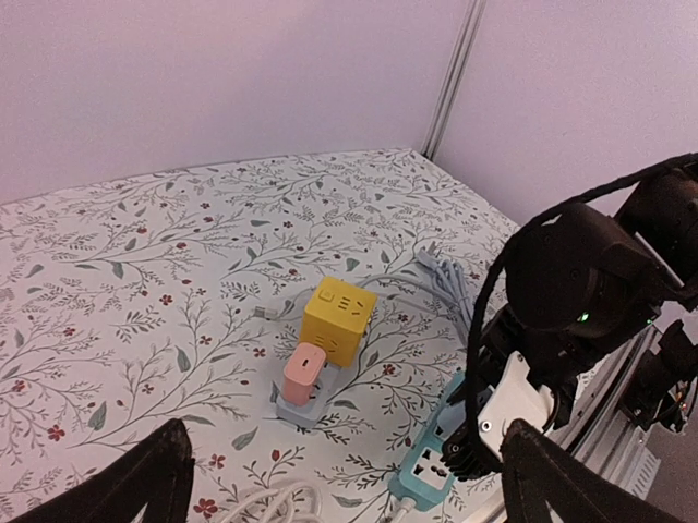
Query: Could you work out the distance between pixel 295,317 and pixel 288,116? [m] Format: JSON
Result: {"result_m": 0.455}
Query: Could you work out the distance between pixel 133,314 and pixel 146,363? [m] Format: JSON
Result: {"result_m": 0.073}
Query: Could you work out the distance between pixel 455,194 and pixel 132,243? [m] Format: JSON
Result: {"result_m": 0.663}
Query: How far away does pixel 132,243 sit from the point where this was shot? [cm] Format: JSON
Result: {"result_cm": 47.3}
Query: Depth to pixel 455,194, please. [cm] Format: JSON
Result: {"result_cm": 81.6}
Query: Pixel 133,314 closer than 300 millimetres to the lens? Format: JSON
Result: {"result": false}
